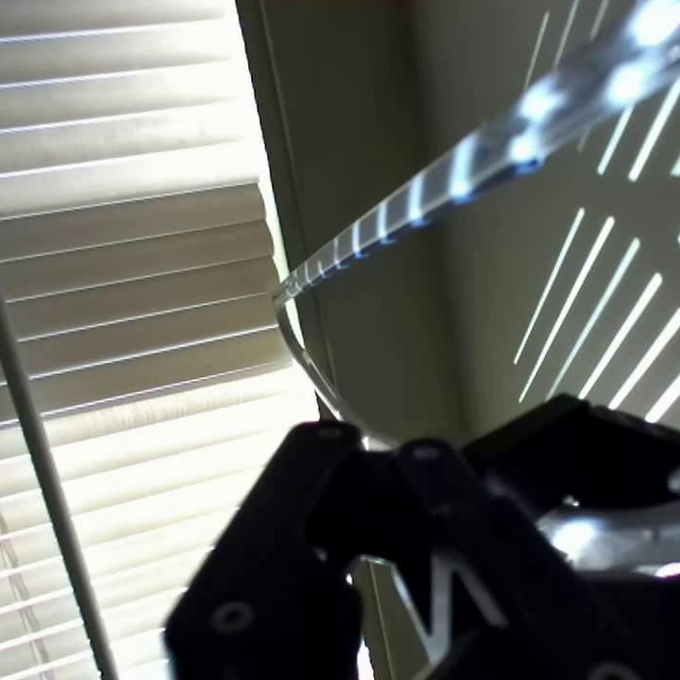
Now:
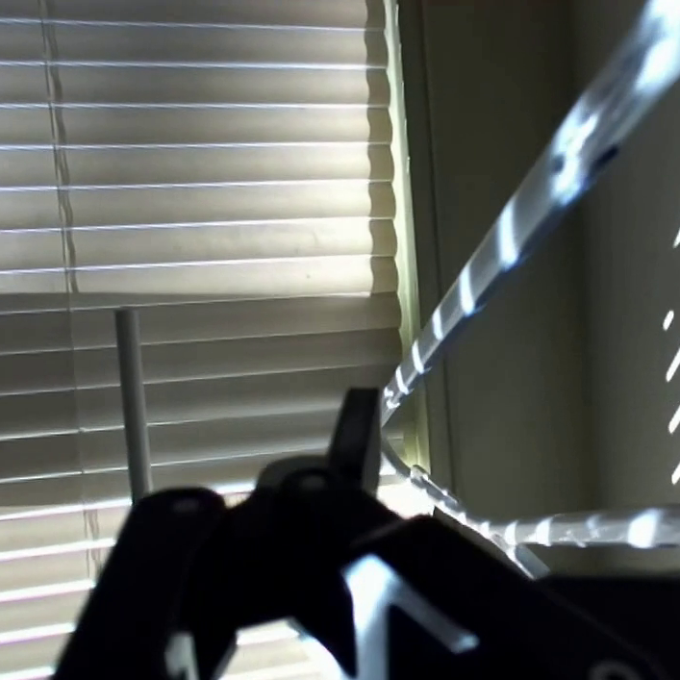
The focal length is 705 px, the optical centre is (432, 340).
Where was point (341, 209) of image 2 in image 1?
[188, 96]
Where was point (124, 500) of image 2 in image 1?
[9, 421]
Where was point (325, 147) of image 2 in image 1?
[155, 34]
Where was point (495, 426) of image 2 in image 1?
[364, 306]
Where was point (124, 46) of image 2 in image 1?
out of view
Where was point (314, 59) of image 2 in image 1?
out of view
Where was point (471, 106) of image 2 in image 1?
out of view
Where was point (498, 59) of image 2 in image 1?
out of view
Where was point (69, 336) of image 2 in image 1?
out of view
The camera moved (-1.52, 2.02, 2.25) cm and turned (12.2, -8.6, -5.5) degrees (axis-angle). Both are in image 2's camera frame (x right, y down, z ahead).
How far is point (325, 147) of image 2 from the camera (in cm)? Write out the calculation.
Same point in image 1: (155, 34)
Lens distortion: small
With the camera's turn undone = (155, 34) rotated by (-12.2, 8.6, 5.5) degrees = (305, 191)
Parallax in y = 191 − 147 = 44 px
Pixels from centre = 191 − 340 = -149 px
Depth = (focal length × move down − pixels from centre × move ahead) / parallax = (705 × 2.02 − (-149) × 2.25) / 44 = (1424.1 − (-335.25)) / 44 = 1759.35 / 44 = 40.0 cm
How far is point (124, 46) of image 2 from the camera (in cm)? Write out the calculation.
Same point in image 1: out of view, so can't triangulate
Depth ≈ 38.3 cm
